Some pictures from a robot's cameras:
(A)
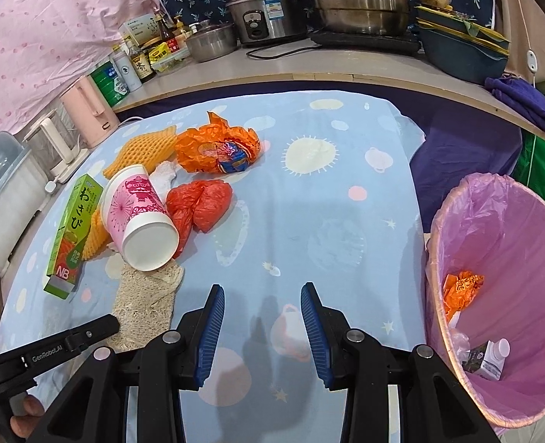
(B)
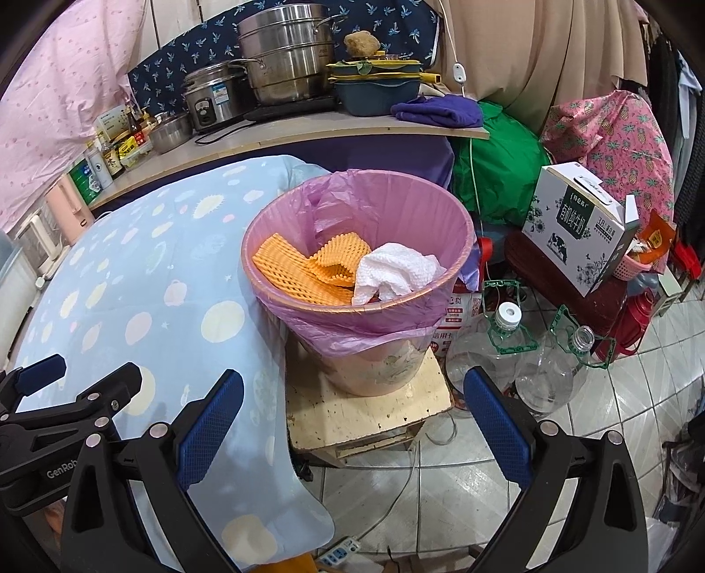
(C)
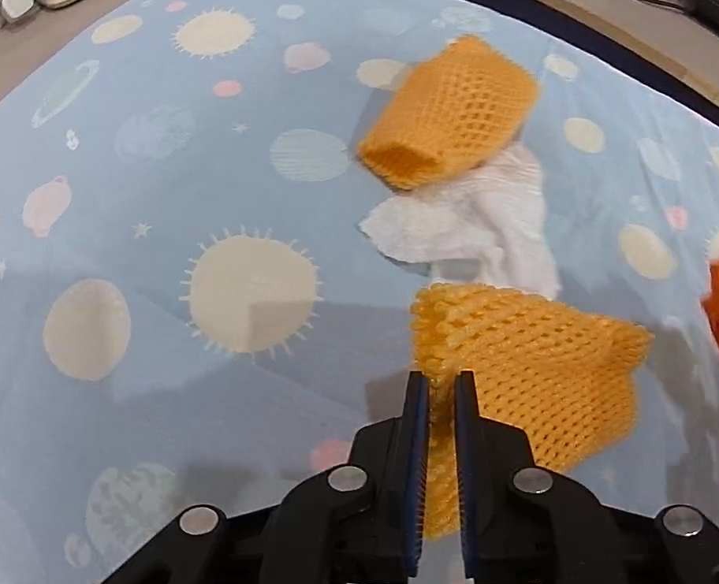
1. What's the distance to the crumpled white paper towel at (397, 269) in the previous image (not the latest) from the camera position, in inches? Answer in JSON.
{"value_in": 11.3}
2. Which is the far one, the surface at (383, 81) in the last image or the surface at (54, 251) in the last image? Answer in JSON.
{"value": "surface at (383, 81) in the last image"}
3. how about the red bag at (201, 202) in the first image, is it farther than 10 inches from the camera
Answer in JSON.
{"value": false}
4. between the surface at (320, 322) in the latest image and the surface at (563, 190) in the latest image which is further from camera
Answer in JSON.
{"value": "surface at (563, 190) in the latest image"}
